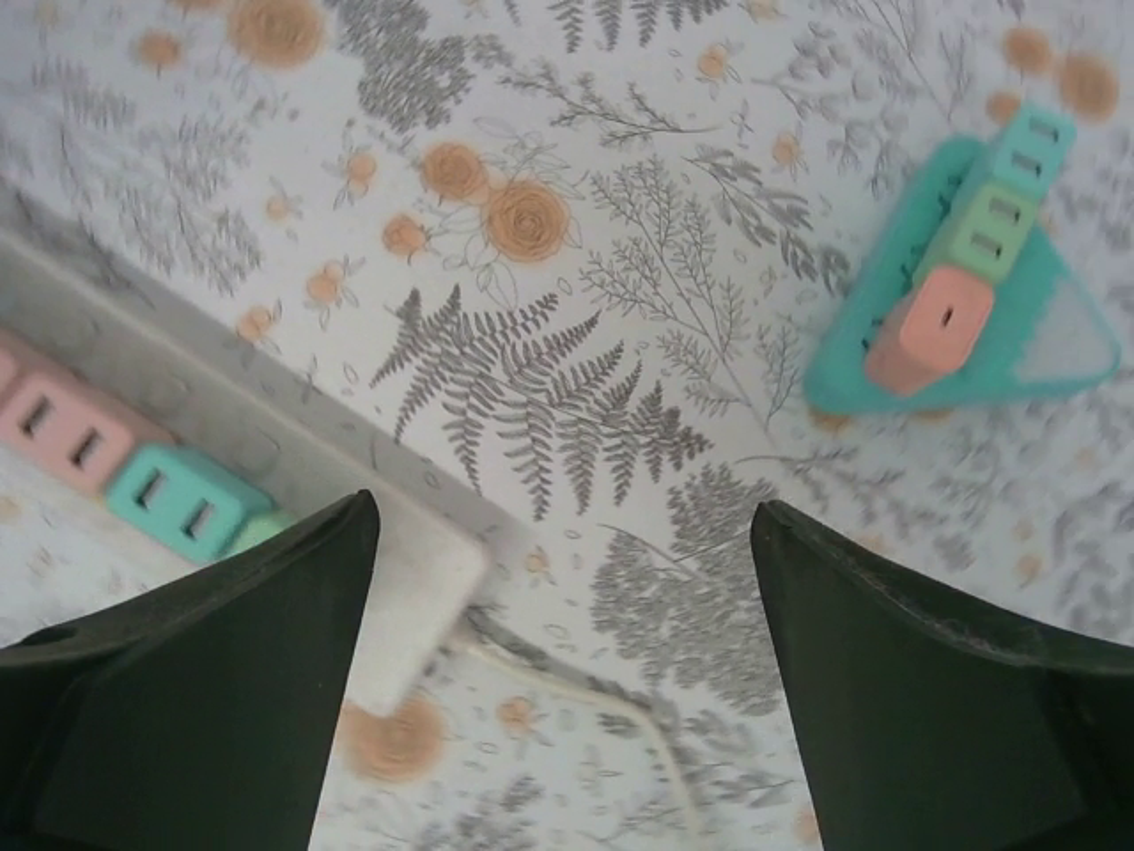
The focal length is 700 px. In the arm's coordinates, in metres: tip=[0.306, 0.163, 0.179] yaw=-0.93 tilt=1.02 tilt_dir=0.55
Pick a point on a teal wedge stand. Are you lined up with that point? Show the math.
Teal wedge stand: pixel (851, 364)
Going straight down, the gripper lands at: (511, 519)
Error right in the image ≈ 0.150 m
Error up in the image ≈ 0.069 m
Image right, in the arm's axes = (cos(yaw), sin(yaw)) = (cos(-0.93), sin(-0.93)) = (0.598, -0.802)
Image up, in the arm's axes = (-sin(yaw), cos(yaw)) = (0.802, 0.598)
Move = error right × image right + error up × image up = 0.150 × (0.598, -0.802) + 0.069 × (0.802, 0.598) = (0.145, -0.079) m
Goal = tip + move = (0.306, 0.163) + (0.145, -0.079) = (0.451, 0.084) m
Distance to move = √(0.145² + (-0.079)²) = 0.165 m
Lined up (within 0.02 m)? 0.165 ≥ 0.02, so no
